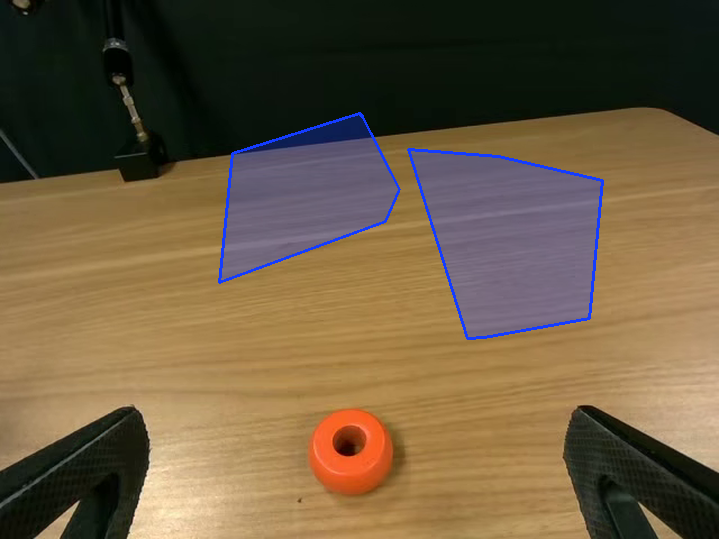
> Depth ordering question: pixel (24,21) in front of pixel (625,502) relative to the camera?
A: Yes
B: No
B
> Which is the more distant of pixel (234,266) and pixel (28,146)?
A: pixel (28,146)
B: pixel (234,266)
A
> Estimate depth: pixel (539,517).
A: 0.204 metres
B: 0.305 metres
A
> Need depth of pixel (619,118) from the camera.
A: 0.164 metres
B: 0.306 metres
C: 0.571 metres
C
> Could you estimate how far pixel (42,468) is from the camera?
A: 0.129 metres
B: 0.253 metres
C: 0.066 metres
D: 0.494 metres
C
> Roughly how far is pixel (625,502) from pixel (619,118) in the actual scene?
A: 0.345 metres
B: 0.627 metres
B
